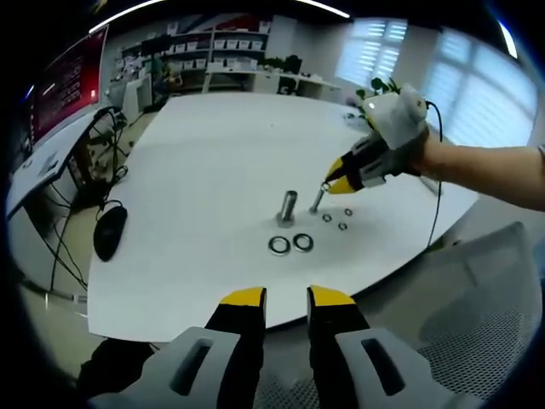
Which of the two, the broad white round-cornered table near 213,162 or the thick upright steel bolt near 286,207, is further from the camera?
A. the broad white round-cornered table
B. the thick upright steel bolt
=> A.
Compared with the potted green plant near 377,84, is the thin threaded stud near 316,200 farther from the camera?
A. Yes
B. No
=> B.
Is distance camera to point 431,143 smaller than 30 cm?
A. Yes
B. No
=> A.
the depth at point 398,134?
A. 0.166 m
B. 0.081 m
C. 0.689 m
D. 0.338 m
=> A.
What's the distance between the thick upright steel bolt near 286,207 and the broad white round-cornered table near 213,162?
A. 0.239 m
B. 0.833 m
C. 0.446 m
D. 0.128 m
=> A.
